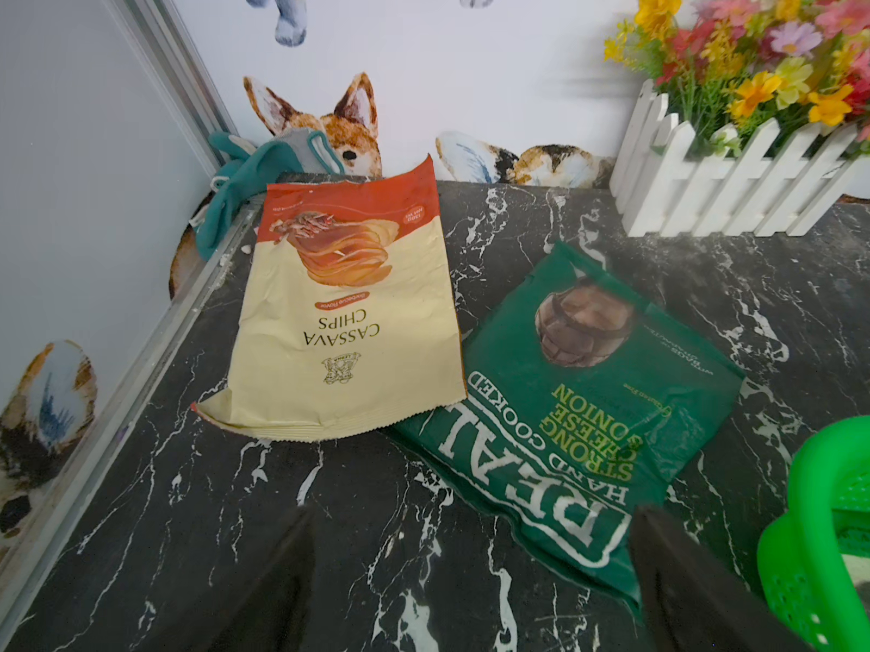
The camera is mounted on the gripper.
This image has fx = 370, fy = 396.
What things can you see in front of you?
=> I can see two snack bags, a glove, artificial-looking flowers in a picket-fence planter, and part of a green plastic basket.
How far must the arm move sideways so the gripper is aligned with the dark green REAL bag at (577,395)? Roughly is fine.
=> 7 centimeters right.
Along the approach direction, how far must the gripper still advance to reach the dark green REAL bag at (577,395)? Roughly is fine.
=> ~15 centimeters.
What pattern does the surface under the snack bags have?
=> It has a dark marble pattern with white veins.
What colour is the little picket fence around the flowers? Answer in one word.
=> White
